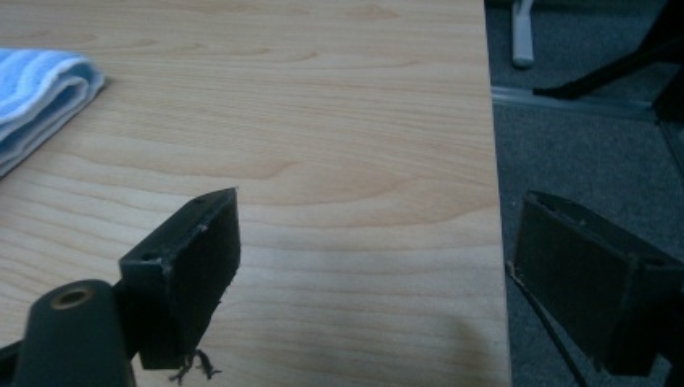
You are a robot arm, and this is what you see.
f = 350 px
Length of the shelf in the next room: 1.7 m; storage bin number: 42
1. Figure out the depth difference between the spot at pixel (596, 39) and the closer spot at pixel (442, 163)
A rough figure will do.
49 inches
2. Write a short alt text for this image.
Black gripper jaws over a light wood-grain tabletop.
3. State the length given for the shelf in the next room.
1.7 m
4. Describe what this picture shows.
A wooden-topped table with a folded blue and white cloth at its left edge is seen between two black gripper fingers, with a dark grey floor to the right.
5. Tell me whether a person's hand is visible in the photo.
No, none is visible.
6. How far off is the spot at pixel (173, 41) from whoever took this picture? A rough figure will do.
10 inches
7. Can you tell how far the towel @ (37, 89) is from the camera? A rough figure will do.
7 inches
